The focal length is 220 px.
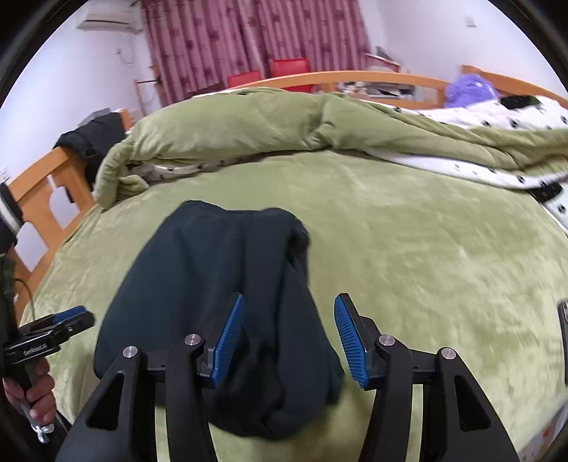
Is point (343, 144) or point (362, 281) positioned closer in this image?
point (362, 281)

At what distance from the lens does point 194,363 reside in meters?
0.064

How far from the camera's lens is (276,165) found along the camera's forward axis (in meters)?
0.568

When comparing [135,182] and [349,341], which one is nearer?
[349,341]

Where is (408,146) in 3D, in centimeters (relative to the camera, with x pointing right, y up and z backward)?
(29.8, 23.8, -45.1)

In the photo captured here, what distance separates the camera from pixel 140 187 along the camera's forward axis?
2.217 feet

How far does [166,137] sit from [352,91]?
1450 mm

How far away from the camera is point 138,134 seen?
22.60 inches

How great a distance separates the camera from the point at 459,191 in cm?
36.2

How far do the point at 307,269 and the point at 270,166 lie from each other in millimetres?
385

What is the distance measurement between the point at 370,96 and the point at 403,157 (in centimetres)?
141.3

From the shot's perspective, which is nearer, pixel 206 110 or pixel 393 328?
pixel 393 328

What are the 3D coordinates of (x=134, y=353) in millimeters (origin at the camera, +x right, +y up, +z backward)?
(-59, -43, -60)

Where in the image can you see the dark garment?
(220, 291)

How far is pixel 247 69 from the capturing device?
1.661 m

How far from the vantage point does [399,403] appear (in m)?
0.045

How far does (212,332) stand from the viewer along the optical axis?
0.263 ft

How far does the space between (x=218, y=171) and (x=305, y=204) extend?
35.8 centimetres
